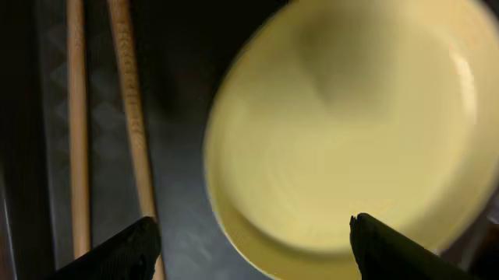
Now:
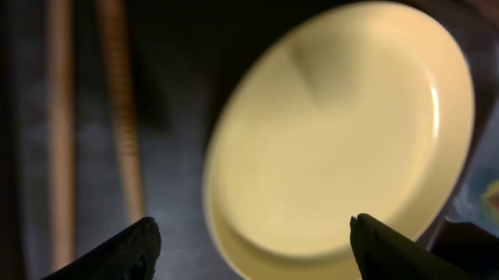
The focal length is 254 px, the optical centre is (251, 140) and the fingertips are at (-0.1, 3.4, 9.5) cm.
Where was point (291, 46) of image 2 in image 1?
[293, 33]
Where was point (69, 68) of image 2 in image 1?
[84, 54]
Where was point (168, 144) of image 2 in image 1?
[172, 125]
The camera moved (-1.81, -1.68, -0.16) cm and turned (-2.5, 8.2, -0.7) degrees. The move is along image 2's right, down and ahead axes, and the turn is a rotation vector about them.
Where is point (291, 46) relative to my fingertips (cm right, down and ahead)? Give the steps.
In image 1: (293, 33)
Lens distortion: small
Without the rotation = (293, 33) rotated by (2.5, -8.2, 0.7) degrees = (258, 22)
Parallax in x = 258 - 291 = -33 px
Pixels from centre = 258 - 251 = 7 px
Depth = (focal length * move right - pixels from centre * move ahead) / parallax = (254 * (-1.81) - 7 * (-0.16)) / (-33) = (-459.74 - (-1.12)) / (-33) = -458.62 / (-33) = 13.9 cm
Right of the camera = (x - centre x) * depth / focal length = (291 - 251) * 13.9 / 254 = 2.2 cm
Down from the camera = (y - centre y) * depth / focal length = (46 - 140) * 13.9 / 254 = -5.1 cm
Offset = (right, down, depth) - fingertips = (2.2, -5.1, 13.9) - (-0.1, 3.4, 9.5) = (2.3, -8.5, 4.4) cm
Between the fingers? no
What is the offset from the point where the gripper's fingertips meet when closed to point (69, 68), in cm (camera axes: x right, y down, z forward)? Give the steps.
In image 1: (84, 54)
Lens distortion: small
Without the rotation = (84, 54) rotated by (2.5, -8.2, 0.7) degrees = (24, 28)
Parallax in x = 24 - 69 = -45 px
Pixels from centre = 24 - 251 = -227 px
Depth = (focal length * move right - pixels from centre * move ahead) / parallax = (254 * (-1.81) - (-227) * (-0.16)) / (-45) = (-459.74 - 36.32) / (-45) = -496.06 / (-45) = 11.0 cm
Right of the camera = (x - centre x) * depth / focal length = (69 - 251) * 11.0 / 254 = -7.9 cm
Down from the camera = (y - centre y) * depth / focal length = (68 - 140) * 11.0 / 254 = -3.1 cm
Offset = (right, down, depth) - fingertips = (-7.9, -3.1, 11.0) - (-0.1, 3.4, 9.5) = (-7.8, -6.5, 1.5) cm
Between the fingers? no
